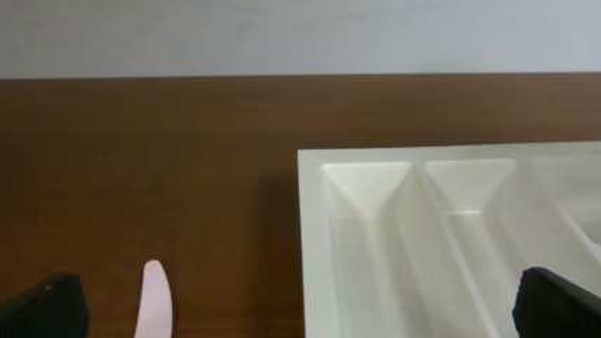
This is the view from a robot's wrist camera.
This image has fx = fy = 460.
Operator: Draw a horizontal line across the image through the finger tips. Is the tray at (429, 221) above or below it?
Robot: In the image, the tray at (429, 221) is above the finger tips.
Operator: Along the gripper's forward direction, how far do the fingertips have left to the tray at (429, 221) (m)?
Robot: 0.186 m or so.
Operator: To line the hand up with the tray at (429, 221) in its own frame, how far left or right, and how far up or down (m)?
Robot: Shift 0.087 m right and 0.121 m down.
